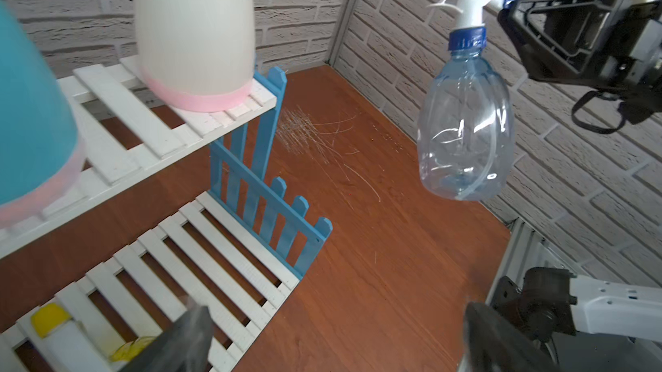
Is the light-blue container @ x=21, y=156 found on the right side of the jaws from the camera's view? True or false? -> false
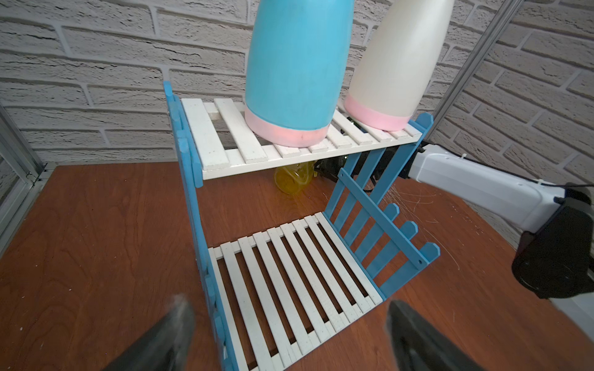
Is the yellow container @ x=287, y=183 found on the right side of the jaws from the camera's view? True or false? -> false
